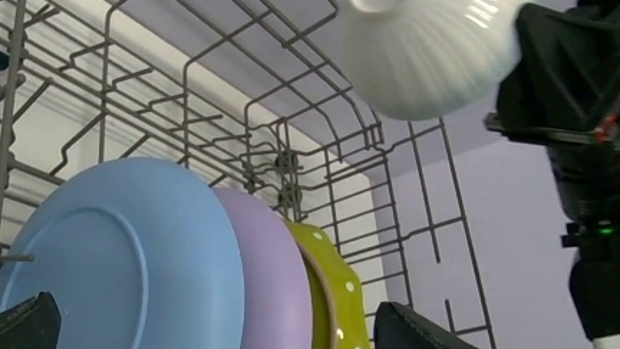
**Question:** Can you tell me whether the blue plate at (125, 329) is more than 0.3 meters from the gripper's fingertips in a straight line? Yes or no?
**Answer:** No

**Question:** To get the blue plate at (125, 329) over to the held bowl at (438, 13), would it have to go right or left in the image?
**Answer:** Right

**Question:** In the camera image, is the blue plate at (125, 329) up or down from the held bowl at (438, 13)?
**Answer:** Down

